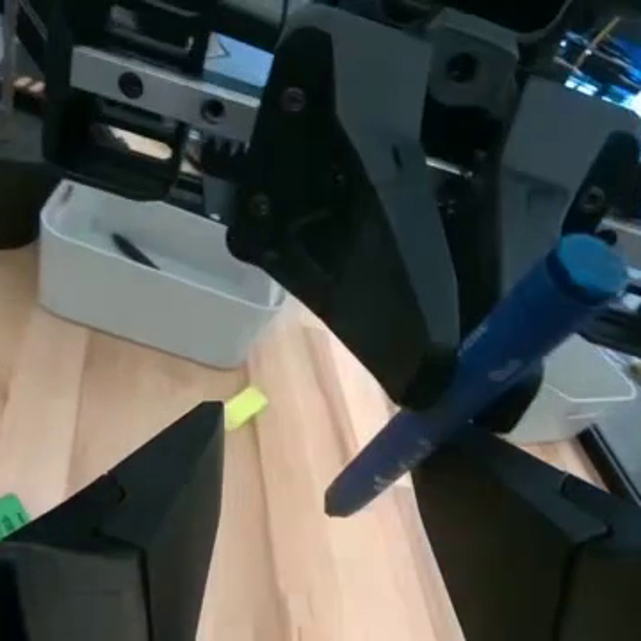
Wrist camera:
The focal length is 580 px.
Making a two-panel strip of the green eraser at (2, 513) and the blue pen at (577, 278) arranged as they are in the photo, which panel goes on the right, the green eraser at (2, 513) or the blue pen at (577, 278)?
The blue pen.
To place a cup beside the blue pen at (577, 278) on the side away from the green eraser at (2, 513), should it go left or right of the blue pen at (577, 278) in the image?
Right.
Plotting raw top-origin pixel (x, y) centers on a standard y-up chart, which point sits nearer the chart's top, the blue pen at (577, 278) or the green eraser at (2, 513)?
The green eraser.
